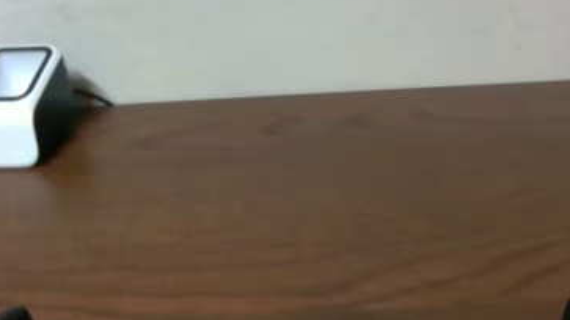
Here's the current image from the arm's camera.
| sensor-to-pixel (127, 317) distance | 32.2 cm |
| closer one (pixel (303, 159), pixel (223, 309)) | pixel (223, 309) |
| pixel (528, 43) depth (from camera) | 58.5 cm |
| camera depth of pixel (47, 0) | 55.4 cm |
